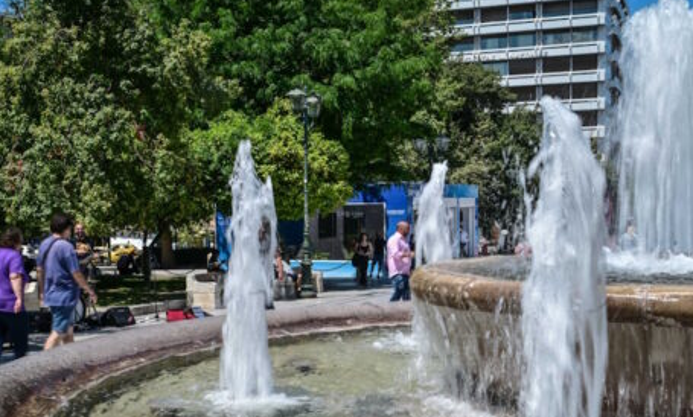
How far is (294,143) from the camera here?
24.0 m

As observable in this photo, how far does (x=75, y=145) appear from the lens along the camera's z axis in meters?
19.0

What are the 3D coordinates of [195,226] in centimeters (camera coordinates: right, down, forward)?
(-773, 90, 4408)

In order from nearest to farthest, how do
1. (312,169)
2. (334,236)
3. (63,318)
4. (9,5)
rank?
(63,318) → (312,169) → (9,5) → (334,236)

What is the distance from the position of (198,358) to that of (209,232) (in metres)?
41.0

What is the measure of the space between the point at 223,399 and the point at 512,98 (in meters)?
43.3

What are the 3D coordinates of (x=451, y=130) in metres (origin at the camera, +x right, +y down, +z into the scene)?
(5.29, -3.94, 43.94)

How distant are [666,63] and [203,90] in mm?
13629

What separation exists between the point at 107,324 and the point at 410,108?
14.8m

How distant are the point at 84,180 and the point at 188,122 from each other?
4265 mm

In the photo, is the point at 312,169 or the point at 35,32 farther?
the point at 312,169

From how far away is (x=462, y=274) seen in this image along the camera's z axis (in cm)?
619

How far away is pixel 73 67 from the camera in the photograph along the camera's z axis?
19970mm

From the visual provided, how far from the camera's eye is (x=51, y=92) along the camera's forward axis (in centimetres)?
1960

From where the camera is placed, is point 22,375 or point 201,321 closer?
point 22,375

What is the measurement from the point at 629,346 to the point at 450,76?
3742cm

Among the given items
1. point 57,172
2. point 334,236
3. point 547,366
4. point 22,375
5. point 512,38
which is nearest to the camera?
point 547,366

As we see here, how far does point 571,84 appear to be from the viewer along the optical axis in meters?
79.0

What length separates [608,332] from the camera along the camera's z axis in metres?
5.04

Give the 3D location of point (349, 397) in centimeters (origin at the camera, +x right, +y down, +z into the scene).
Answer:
(2, 148, 667)

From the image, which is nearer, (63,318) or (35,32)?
(63,318)

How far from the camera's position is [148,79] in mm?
20609

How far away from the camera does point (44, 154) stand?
19.2 m
